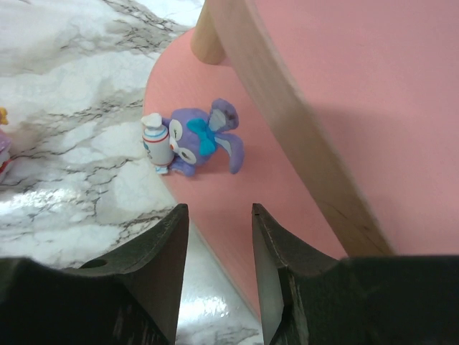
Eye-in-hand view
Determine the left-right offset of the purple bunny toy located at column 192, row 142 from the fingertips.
0.6 in to the left to line up with the purple bunny toy located at column 192, row 142.

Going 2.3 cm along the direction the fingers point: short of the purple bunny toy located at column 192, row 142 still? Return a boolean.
True

